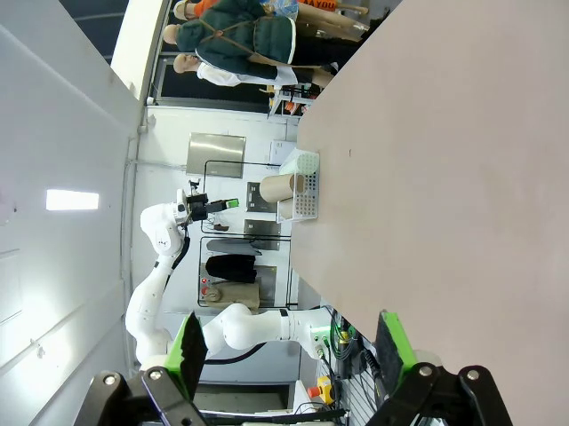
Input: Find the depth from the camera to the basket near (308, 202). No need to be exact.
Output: Relative to the camera, the basket near (308, 202) sits at a depth of 3 feet.
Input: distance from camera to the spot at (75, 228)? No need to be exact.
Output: In this image, the depth of the spot at (75, 228) is roughly 8 feet.
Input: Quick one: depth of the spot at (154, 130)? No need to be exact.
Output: The distance between the lens and the spot at (154, 130) is 13 feet.
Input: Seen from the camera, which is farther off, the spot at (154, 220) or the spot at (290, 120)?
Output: Comparing the spot at (154, 220) with the spot at (290, 120), the object at greater depth is the spot at (290, 120).
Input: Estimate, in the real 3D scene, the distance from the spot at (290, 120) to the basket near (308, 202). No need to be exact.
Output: The basket near (308, 202) lies at a distance from the spot at (290, 120) of about 12 feet.
